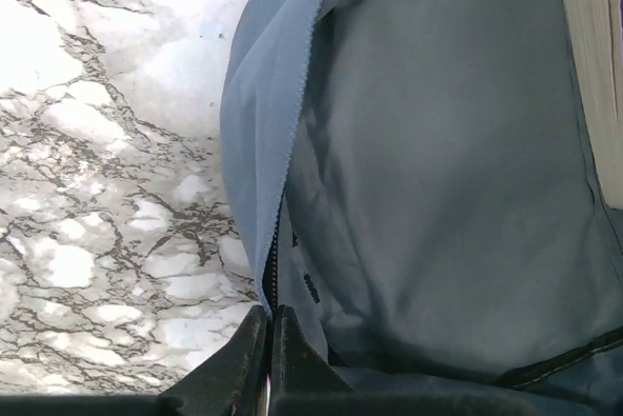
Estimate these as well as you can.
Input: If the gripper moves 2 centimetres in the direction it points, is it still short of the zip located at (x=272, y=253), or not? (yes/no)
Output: no
